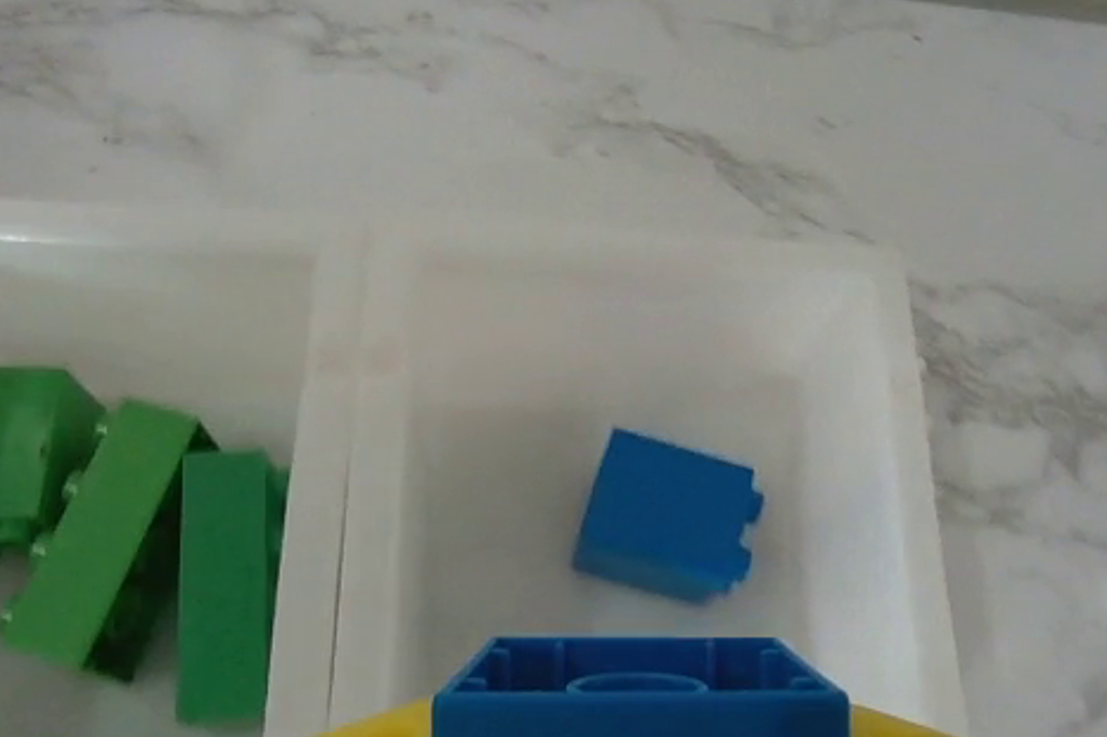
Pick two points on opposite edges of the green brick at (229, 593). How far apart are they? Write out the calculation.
Real size ≈ 6.3 cm
Opposite edges: (225, 722), (234, 452)
Size in pixels = sqrt((234 - 225)^2 + (722 - 452)^2) = 270 px
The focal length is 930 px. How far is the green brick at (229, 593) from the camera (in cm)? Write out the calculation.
Distance = focal length * real size / size in pixels = 930 * 6.3 / 270 = 21.7 cm
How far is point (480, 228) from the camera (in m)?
0.20
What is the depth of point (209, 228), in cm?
19.6
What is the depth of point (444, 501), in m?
0.26
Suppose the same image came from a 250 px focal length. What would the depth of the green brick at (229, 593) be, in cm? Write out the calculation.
Distance = focal length * real size / size in pixels = 250 * 6.3 / 270 = 5.8 cm
